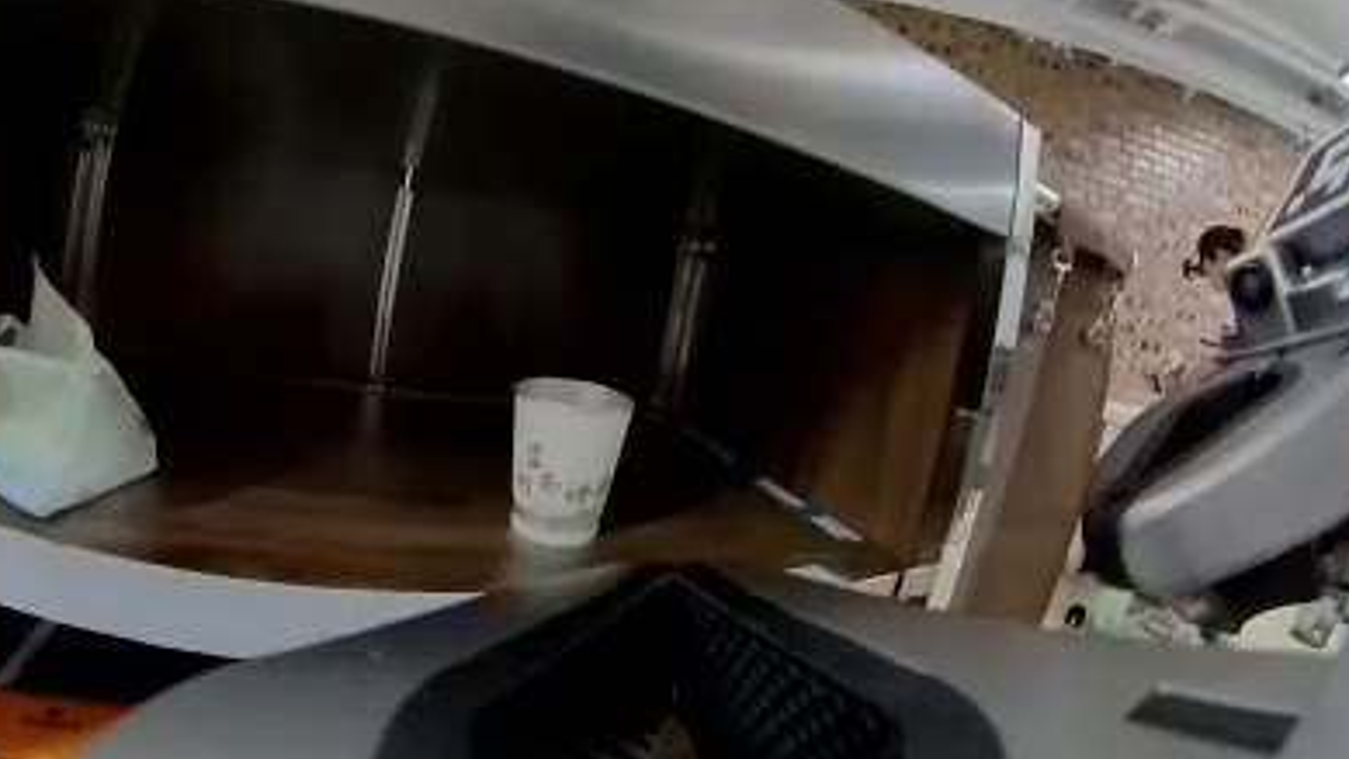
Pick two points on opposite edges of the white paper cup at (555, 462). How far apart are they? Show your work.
True span ≈ 5.9 cm
Opposite edges: (510, 459), (614, 466)
Span in pixels = √((614 - 510)² + (466 - 459)²) = 104 px
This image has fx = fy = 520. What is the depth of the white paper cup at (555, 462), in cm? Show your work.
Depth = focal length · true span / span in pixels = 520 · 5.9 / 104 = 29.5 cm
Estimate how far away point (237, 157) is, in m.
0.45
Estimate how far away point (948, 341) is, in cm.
30.8
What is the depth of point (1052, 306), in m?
0.33
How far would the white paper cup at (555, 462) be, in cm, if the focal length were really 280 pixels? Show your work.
Depth = focal length · true span / span in pixels = 280 · 5.9 / 104 = 15.9 cm
